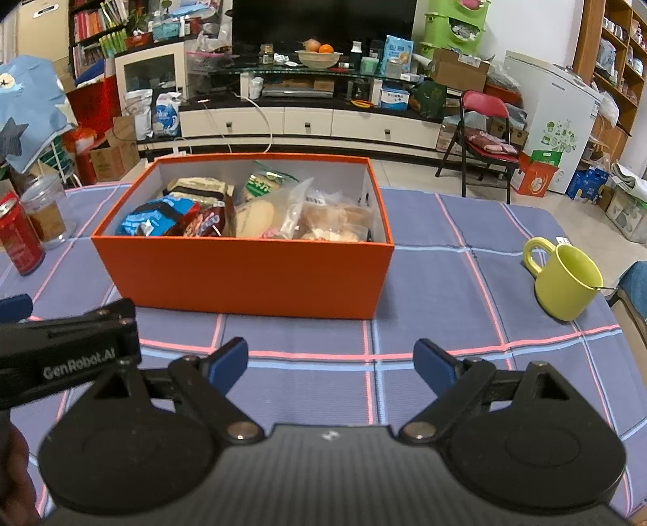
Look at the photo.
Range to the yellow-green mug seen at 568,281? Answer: about 0.29 m
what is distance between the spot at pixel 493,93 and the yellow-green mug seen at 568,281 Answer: about 1.55 m
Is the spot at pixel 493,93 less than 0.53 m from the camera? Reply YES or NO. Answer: NO
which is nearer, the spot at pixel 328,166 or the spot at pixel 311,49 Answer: the spot at pixel 328,166
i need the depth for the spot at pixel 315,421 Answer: about 0.23 m
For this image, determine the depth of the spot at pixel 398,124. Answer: about 1.38 m
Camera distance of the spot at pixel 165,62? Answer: about 1.17 m
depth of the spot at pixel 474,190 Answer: about 1.42 m
